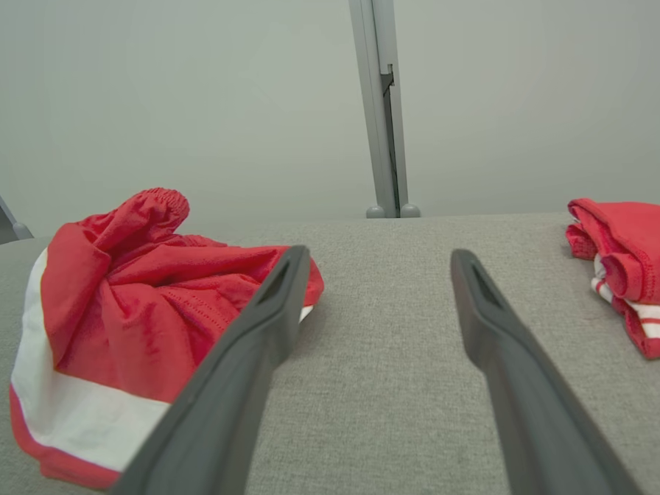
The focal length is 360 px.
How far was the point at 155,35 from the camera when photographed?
65.7 centimetres

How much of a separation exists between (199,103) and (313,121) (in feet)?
0.73

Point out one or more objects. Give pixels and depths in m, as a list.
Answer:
- shorts [135, 308]: 0.209 m

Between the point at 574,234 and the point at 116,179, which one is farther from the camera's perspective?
the point at 116,179

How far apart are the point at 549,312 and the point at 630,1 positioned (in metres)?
0.51

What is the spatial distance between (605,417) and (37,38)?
1.02 metres

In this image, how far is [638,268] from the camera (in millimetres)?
200

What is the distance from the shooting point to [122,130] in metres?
0.79

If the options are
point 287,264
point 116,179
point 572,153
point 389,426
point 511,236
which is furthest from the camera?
point 116,179

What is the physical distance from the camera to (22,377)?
0.687 feet

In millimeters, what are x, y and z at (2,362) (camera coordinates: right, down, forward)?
(-260, 92, 315)

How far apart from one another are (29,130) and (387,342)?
978 mm

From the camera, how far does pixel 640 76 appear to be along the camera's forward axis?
466 mm

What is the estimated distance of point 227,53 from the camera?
2.090 ft

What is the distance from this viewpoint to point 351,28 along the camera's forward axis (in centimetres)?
56.0

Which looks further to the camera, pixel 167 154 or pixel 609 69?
pixel 167 154

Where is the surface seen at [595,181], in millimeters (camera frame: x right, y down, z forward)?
(466, -117, 565)

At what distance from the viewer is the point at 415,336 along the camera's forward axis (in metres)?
0.24
